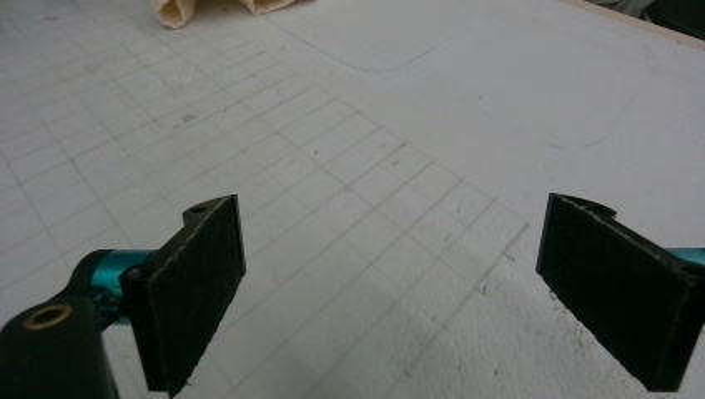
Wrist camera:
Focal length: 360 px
The distance between the lens and the surface at (x=572, y=381) is 5.2 in.
Of the surface at (x=138, y=93) and the surface at (x=285, y=379), the more remote from the camera is the surface at (x=138, y=93).
Between the surface at (x=647, y=143) and the surface at (x=280, y=281), the one closer to the camera is the surface at (x=280, y=281).
In camera coordinates, the surface at (x=278, y=363) has a depth of 5.3 in.
The distance from the camera to the surface at (x=280, y=100) is 9.1 in.
